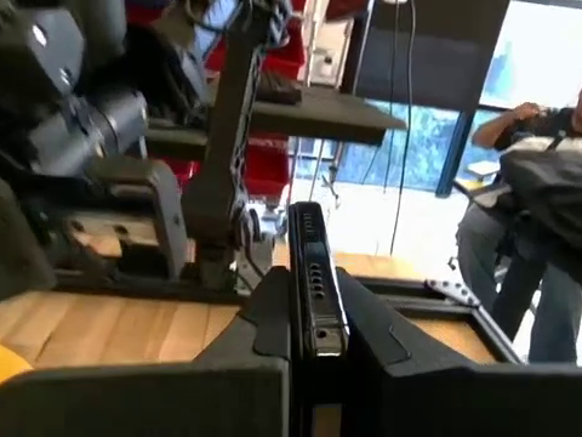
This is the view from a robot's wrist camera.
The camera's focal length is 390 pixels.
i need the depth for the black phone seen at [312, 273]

Estimated at 0.09 m.

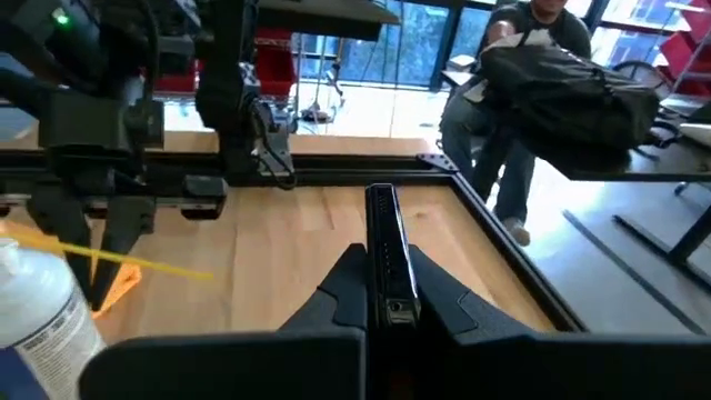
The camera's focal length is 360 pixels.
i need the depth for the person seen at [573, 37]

Estimated at 1.29 m.

